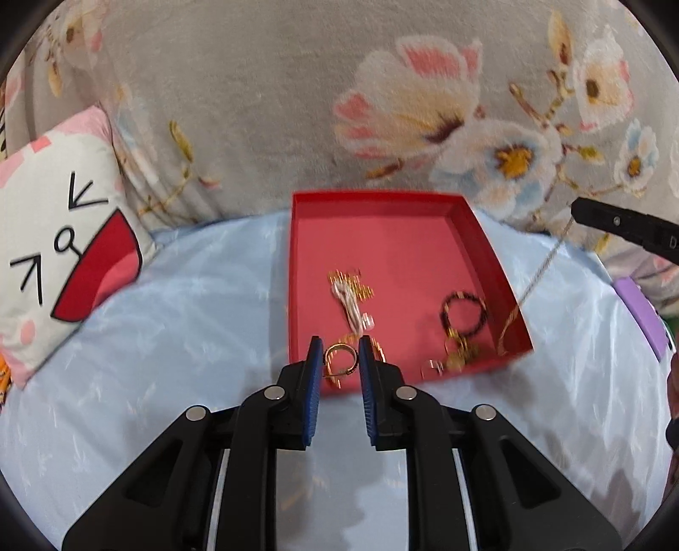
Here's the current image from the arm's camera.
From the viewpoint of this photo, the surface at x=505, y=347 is 0.252 metres away.
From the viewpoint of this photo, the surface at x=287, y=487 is 0.157 metres away.
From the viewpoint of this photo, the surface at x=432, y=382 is 0.235 metres away.
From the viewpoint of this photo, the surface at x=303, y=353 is 0.248 metres away.
